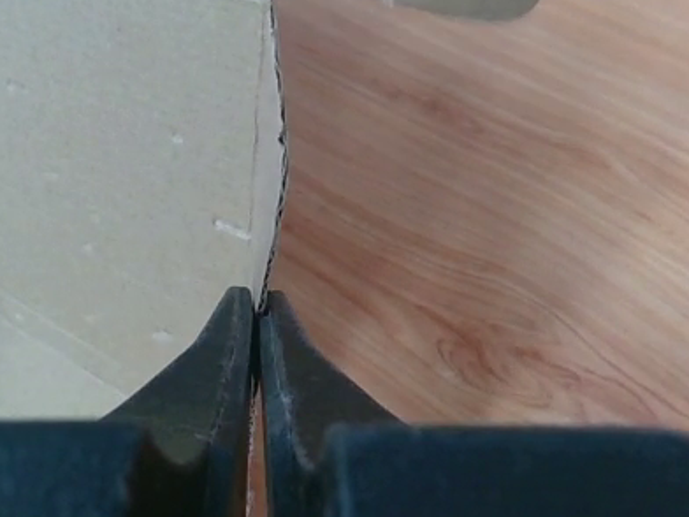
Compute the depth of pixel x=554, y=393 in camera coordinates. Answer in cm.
approx. 27.5 cm
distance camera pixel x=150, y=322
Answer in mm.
approx. 240 mm
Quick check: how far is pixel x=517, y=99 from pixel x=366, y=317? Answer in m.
approx. 0.110 m
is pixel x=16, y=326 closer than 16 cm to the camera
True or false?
false
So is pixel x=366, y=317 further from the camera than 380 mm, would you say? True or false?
false
